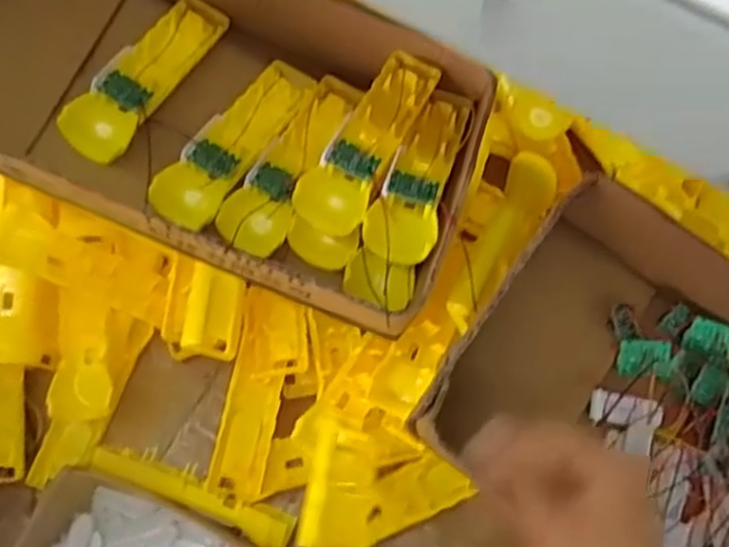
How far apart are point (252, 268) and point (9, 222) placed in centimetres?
21.0

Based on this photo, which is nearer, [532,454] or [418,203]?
[532,454]

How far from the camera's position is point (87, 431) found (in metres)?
0.602

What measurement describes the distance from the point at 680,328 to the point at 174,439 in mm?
403

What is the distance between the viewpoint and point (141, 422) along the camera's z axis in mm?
619

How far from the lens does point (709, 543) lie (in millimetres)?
527

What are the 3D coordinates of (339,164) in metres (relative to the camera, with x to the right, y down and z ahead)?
(-0.018, -0.078, 0.546)

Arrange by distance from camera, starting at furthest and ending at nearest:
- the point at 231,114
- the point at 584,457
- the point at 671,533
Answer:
the point at 231,114 > the point at 671,533 > the point at 584,457

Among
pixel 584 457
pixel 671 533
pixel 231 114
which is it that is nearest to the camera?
pixel 584 457

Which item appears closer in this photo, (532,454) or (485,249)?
(532,454)

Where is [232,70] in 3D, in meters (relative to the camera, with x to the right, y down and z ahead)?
(-0.108, -0.164, 0.612)

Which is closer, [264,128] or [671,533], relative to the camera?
[671,533]

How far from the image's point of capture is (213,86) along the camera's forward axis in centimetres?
60.1

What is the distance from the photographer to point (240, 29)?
61.9 centimetres

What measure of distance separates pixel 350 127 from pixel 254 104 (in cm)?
8.3

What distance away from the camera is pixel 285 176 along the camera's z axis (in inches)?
22.27

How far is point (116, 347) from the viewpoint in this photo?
0.600 meters

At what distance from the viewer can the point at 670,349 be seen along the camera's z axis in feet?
1.798

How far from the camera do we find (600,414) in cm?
53.9

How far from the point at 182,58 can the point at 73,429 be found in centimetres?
31.0

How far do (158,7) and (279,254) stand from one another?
0.239m

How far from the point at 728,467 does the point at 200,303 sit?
39.3 cm

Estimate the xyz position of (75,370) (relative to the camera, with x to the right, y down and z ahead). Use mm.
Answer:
(-231, 78, 591)
